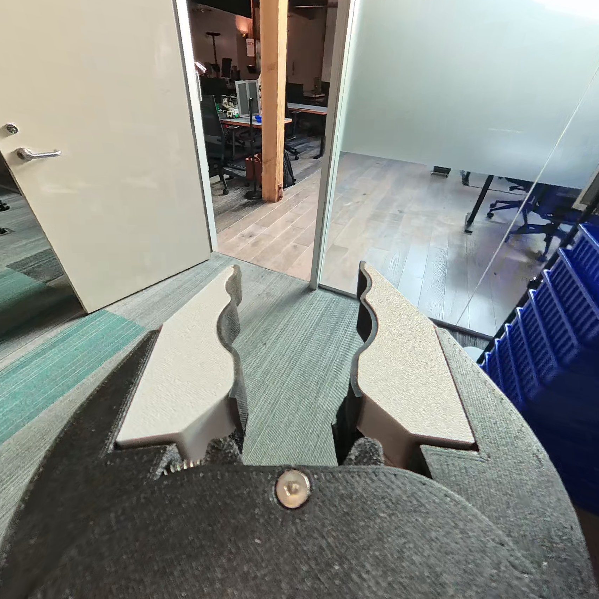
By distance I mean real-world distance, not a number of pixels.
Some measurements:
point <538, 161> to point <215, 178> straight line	3.5 meters.
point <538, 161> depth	1.2 meters.
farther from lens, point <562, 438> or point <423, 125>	Point <423, 125>.
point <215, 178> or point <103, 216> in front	Point <103, 216>.
